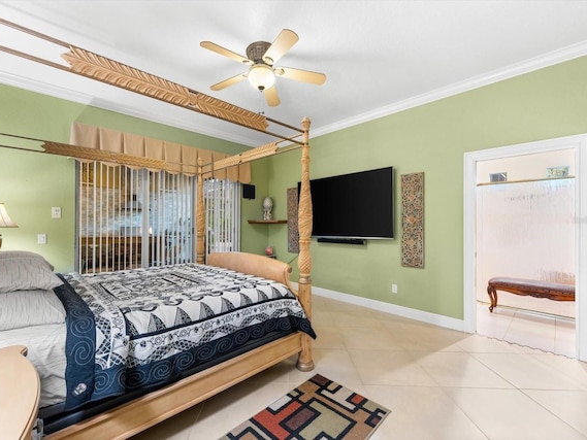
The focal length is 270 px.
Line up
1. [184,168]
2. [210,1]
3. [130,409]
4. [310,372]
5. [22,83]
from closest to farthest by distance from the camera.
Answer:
[130,409] → [210,1] → [310,372] → [22,83] → [184,168]

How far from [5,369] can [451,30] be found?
10.7 ft

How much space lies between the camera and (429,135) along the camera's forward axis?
332 centimetres

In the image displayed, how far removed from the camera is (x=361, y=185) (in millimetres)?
3833

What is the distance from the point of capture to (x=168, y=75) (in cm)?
275

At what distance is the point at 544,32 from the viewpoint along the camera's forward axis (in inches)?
89.8

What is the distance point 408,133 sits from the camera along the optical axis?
348 centimetres

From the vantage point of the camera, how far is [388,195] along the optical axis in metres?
3.57

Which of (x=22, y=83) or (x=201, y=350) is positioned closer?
(x=201, y=350)

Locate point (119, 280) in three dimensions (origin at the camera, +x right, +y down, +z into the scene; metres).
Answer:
(-1.46, 0.51, 2.17)

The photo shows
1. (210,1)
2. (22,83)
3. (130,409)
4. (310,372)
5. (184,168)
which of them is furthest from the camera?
(184,168)

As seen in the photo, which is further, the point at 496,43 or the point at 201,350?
the point at 496,43

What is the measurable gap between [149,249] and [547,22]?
15.2 ft

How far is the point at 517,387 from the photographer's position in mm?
2040

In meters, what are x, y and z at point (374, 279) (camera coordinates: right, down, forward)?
(1.13, 0.83, 3.78)

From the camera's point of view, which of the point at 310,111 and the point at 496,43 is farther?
the point at 310,111

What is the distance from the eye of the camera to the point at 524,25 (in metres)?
2.19

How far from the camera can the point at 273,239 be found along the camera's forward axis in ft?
16.8

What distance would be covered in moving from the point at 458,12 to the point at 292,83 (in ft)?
5.11

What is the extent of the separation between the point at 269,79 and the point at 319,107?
1.56 m

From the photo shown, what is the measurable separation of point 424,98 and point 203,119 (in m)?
2.96

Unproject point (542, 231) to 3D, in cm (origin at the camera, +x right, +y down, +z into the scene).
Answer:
(337, 15, 378)

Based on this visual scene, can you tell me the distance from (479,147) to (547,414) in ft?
7.83
